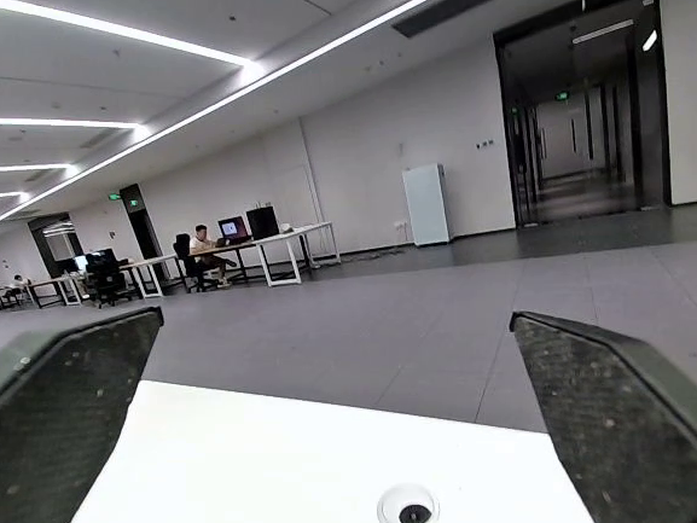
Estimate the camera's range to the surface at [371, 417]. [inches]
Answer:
It's roughly 18.4 inches from the lens.
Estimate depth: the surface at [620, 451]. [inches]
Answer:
Around 2.4 inches.
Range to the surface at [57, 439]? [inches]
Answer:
That's 2.3 inches.
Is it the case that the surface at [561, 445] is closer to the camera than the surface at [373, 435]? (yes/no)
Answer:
Yes
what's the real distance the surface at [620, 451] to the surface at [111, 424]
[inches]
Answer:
Best guess: 3.8 inches.
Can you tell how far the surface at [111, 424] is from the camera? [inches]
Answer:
Approximately 2.9 inches.
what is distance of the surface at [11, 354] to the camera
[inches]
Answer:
It's 2.3 inches away.
